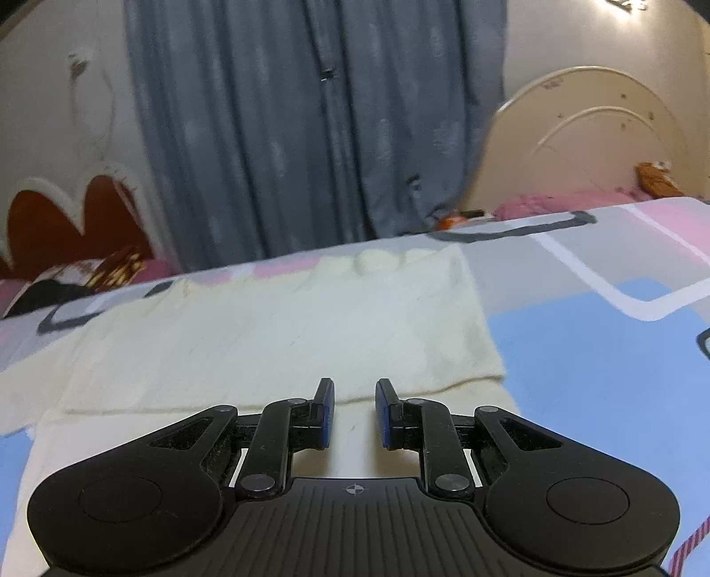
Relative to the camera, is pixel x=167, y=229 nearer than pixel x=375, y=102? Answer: no
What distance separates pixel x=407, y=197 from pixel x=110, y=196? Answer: Pixel x=407, y=197 and pixel x=110, y=196 are 1193 mm apart.
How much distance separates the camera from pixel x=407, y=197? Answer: The estimated depth of pixel x=407, y=197 from the camera is 1121 mm.
